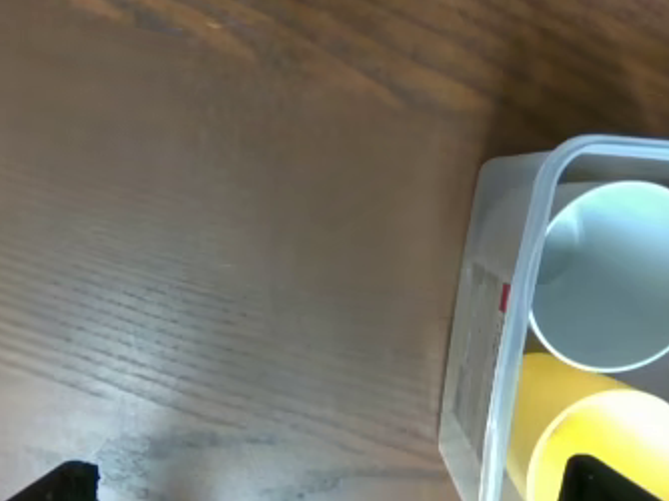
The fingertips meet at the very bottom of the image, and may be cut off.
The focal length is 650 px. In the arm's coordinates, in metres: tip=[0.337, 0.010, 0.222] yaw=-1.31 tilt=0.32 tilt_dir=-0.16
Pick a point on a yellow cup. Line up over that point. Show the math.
Yellow cup: pixel (583, 413)
Where the gripper would land: (251, 250)
Gap right in the picture ≈ 0.134 m
Gap up in the picture ≈ -0.056 m
Picture right, in the arm's axes = (cos(yaw), sin(yaw)) = (cos(-1.31), sin(-1.31)) = (0.258, -0.966)
Picture up, in the arm's axes = (-sin(yaw), cos(yaw)) = (0.966, 0.258)
Move = gap right * picture right + gap up * picture up = 0.134 * (0.258, -0.966) + (-0.056) * (0.966, 0.258) = (-0.020, -0.144) m
New position = tip + move = (0.337, 0.010) + (-0.020, -0.144) = (0.317, -0.134) m
Distance to move = sqrt((-0.020)^2 + (-0.144)^2) = 0.145 m
Already lined up (within 0.02 m)? 0.145 >= 0.02, so no
